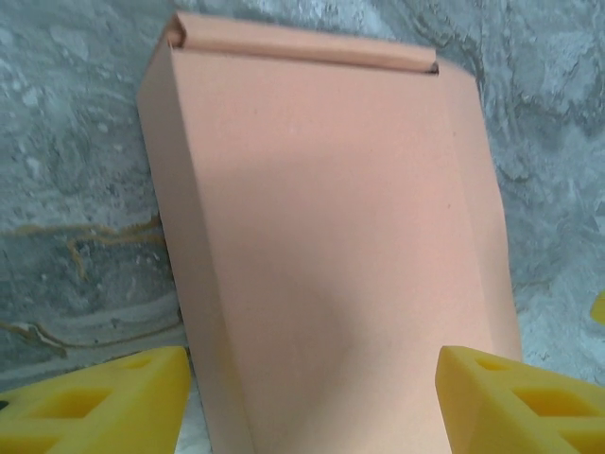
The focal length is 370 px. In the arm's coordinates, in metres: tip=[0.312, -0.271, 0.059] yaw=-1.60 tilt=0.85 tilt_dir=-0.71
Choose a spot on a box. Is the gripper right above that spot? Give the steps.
Box: at (328, 194)
Where the gripper would land: (307, 365)
Offset right in the image ≈ 0.006 m
Offset up in the image ≈ 0.046 m
Image right, in the arm's axes = (cos(yaw), sin(yaw)) = (cos(-1.60), sin(-1.60)) = (-0.029, -1.000)
Image up, in the arm's axes = (-sin(yaw), cos(yaw)) = (1.000, -0.029)
Move = offset right × image right + offset up × image up = 0.006 × (-0.029, -1.000) + 0.046 × (1.000, -0.029) = (0.046, -0.007) m
Goal = tip + move = (0.312, -0.271) + (0.046, -0.007) = (0.358, -0.278) m
Length of the move = √(0.046² + (-0.007)²) = 0.047 m
Lined up (within 0.02 m)? 0.047 ≥ 0.02, so no
